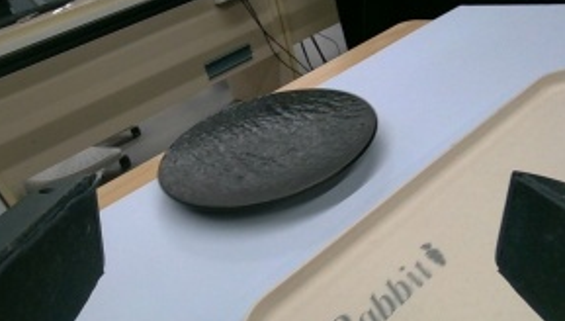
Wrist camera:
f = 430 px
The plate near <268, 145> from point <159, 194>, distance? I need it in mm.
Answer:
116 millimetres
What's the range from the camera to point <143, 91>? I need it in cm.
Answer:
143.1 centimetres
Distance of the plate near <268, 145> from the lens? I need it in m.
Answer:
0.416 metres
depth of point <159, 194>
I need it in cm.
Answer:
40.1 centimetres
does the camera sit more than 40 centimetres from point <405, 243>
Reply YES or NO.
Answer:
NO
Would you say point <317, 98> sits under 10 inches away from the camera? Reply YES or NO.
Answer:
NO
